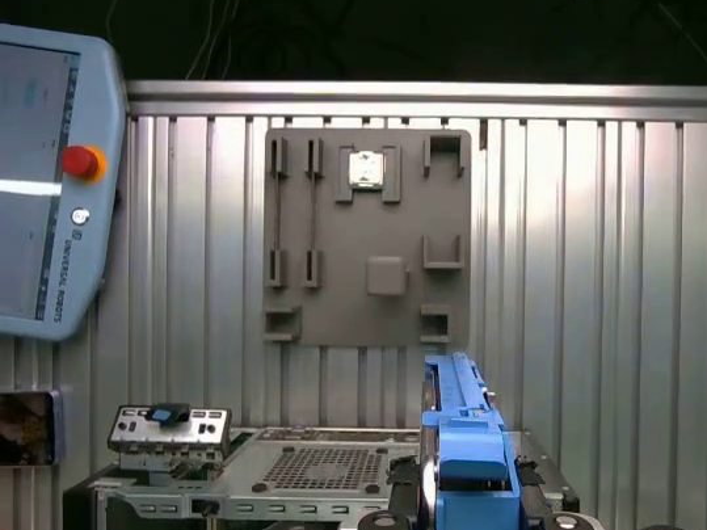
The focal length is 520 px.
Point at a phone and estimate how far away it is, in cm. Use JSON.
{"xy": [30, 413], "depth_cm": 52.1}
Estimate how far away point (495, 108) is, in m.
0.529
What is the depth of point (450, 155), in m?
0.522
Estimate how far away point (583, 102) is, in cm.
53.0
